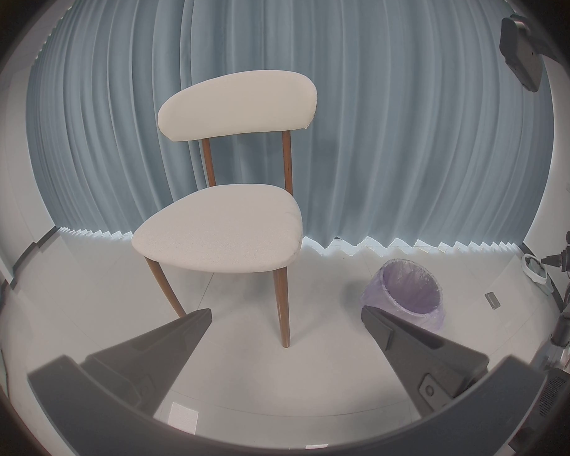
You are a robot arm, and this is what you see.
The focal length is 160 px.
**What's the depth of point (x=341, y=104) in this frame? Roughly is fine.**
I'd say 489 mm.

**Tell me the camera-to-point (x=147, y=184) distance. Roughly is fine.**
The depth is 733 mm.

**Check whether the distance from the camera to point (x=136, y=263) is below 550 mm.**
no

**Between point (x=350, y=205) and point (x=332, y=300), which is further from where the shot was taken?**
The farther one is point (x=350, y=205).

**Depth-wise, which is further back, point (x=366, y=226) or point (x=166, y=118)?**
The more distant is point (x=366, y=226).

